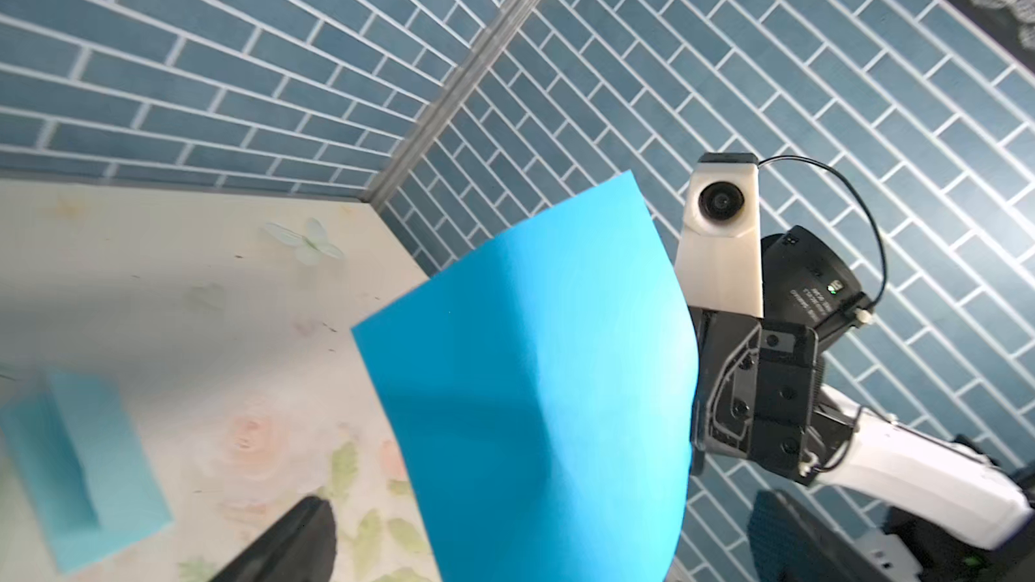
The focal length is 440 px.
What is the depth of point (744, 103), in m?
0.677
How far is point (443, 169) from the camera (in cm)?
83.8
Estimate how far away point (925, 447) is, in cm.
33.7
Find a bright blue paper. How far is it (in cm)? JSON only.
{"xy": [72, 441], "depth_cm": 30.7}
